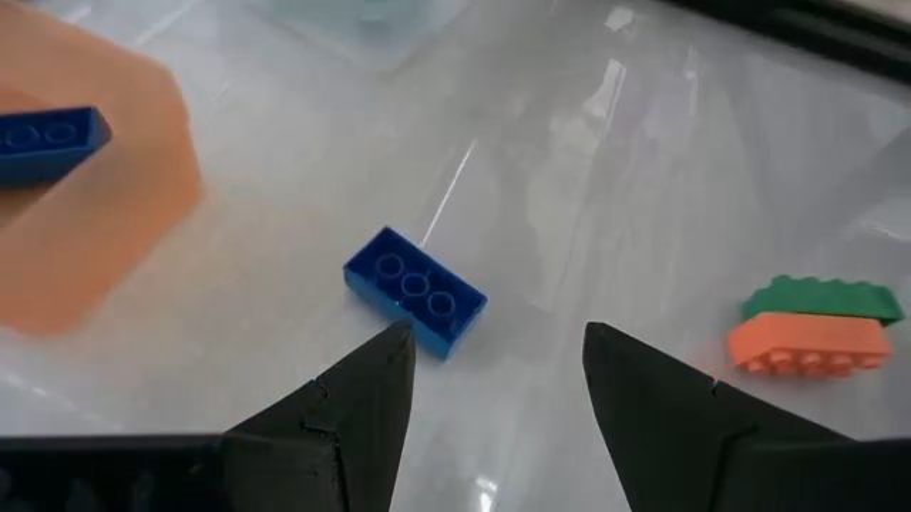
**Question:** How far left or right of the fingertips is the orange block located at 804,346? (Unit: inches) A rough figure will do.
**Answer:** 6 inches right

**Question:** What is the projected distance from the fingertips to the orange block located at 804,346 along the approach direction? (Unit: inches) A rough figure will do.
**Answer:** about 4 inches

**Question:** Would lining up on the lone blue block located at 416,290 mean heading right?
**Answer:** no

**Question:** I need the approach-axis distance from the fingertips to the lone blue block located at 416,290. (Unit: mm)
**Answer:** about 110 millimetres

